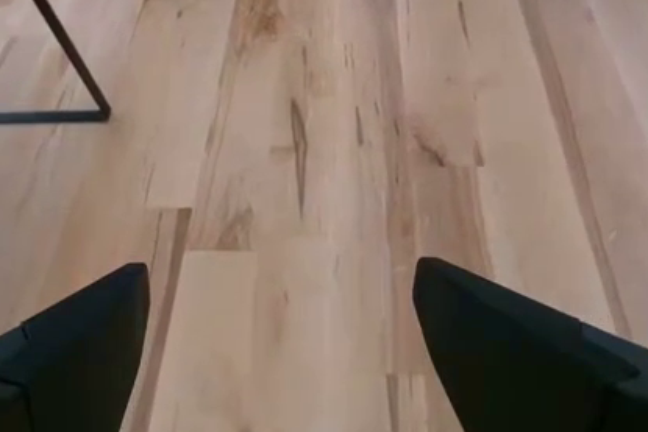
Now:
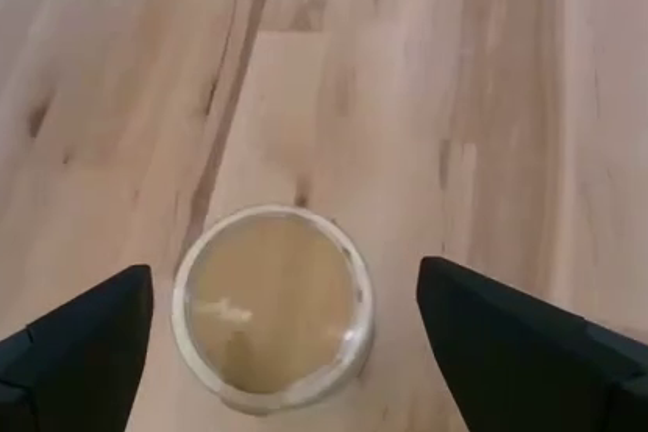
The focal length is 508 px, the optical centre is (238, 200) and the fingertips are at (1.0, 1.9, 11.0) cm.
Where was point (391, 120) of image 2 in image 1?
[331, 351]
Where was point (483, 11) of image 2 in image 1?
[407, 224]
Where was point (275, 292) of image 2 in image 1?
out of view
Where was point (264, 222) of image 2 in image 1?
out of view
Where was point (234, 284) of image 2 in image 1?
out of view
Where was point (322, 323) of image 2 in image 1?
out of view
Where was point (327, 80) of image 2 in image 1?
[259, 307]
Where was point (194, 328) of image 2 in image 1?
out of view
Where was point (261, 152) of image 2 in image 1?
[196, 397]
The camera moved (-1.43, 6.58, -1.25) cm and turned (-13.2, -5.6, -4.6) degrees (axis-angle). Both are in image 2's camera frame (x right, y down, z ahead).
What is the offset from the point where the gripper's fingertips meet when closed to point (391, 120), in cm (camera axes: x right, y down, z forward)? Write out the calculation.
Match in image 1: (331, 351)
Lens distortion: small
With the camera's turn undone = (331, 351) rotated by (13.2, 5.6, 4.6) degrees = (371, 240)
Shift in y = 240 - 120 = 120 px
Pixels from centre = 240 - 200 = 40 px
Depth = (focal length * move down - pixels from centre * move ahead) / shift = (508 * 6.58 - 40 * (-1.25)) / 120 = (3342.64 - (-50)) / 120 = 3392.64 / 120 = 28.3 cm
Right of the camera = (x - centre x) * depth / focal length = (391 - 238) * 28.3 / 508 = 8.5 cm
Down from the camera = (y - centre y) * depth / focal length = (120 - 200) * 28.3 / 508 = -4.5 cm
Offset = (right, down, depth) - fingertips = (8.5, -4.5, 28.3) - (1.0, 1.9, 11.0) = (7.5, -6.4, 17.3) cm
If I closed now, would that point be between the fingertips? no
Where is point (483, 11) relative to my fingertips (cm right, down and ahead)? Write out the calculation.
Match in image 1: (407, 224)
Lens distortion: small
With the camera's turn undone = (407, 224) rotated by (13.2, 5.6, 4.6) degrees = (469, 121)
Shift in y = 121 - 11 = 110 px
Pixels from centre = 121 - 200 = -79 px
Depth = (focal length * move down - pixels from centre * move ahead) / shift = (508 * 6.58 - (-79) * (-1.25)) / 110 = (3342.64 - 98.75) / 110 = 3243.89 / 110 = 29.5 cm
Right of the camera ≈ 14.4 cm
Down from the camera ≈ -11.1 cm
Offset = (right, down, depth) - fingertips = (14.4, -11.1, 29.5) - (1.0, 1.9, 11.0) = (13.4, -13.0, 18.5) cm
If I closed now, would that point be between the fingertips? no
